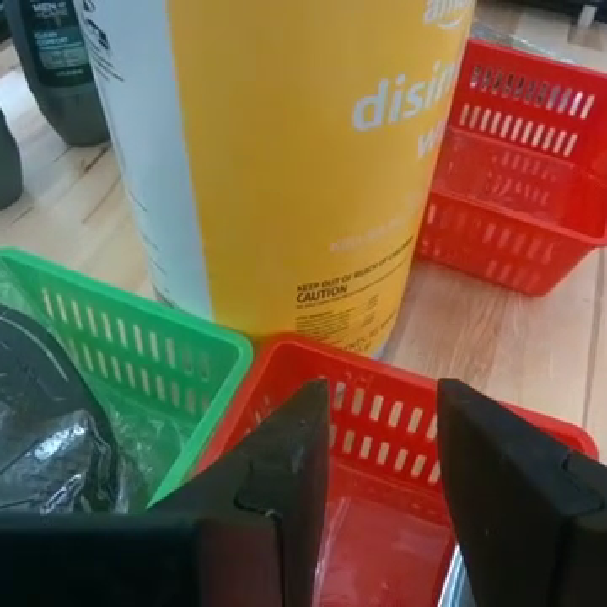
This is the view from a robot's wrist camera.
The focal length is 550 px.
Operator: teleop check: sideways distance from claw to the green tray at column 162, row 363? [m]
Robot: left: 0.080m
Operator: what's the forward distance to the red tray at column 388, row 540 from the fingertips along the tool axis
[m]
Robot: 0.067m
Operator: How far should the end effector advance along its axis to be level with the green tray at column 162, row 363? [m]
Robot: 0.097m
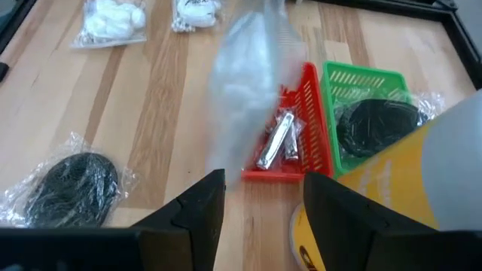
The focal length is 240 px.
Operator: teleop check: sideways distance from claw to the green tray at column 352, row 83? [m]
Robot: right: 0.142m
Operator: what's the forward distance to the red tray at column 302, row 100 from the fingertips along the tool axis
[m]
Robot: 0.222m
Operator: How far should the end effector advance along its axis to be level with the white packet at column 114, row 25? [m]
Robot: 0.273m
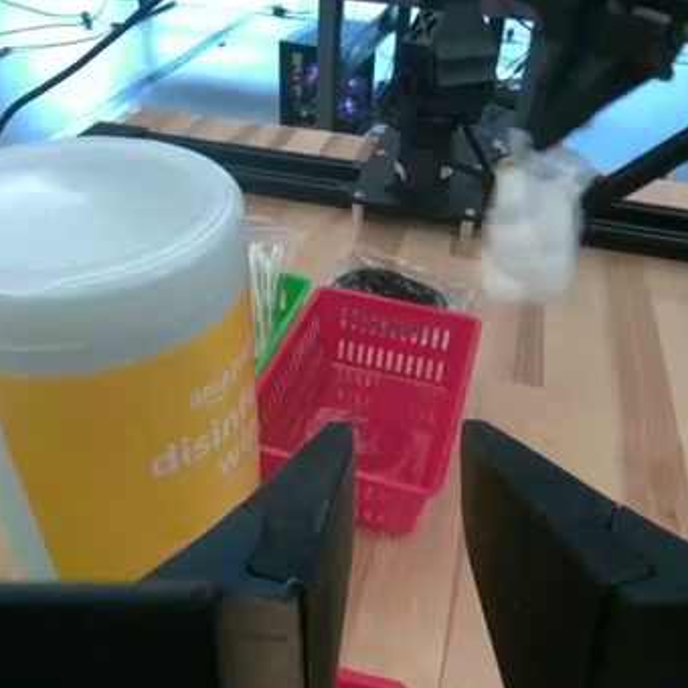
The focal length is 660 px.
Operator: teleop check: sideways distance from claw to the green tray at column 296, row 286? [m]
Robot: left: 0.053m
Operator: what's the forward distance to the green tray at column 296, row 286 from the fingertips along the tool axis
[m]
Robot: 0.343m
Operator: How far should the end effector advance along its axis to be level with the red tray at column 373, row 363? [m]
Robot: 0.335m
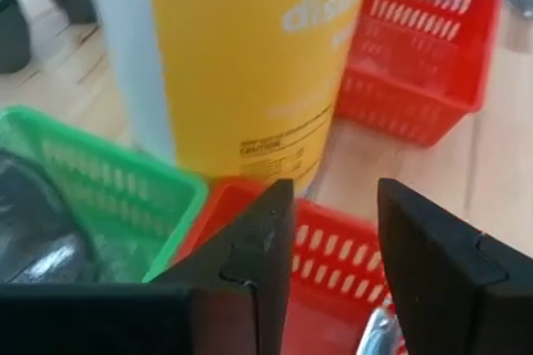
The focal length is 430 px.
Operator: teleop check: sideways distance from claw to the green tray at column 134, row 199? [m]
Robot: left: 0.096m
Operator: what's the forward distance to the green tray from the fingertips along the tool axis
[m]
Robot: 0.094m
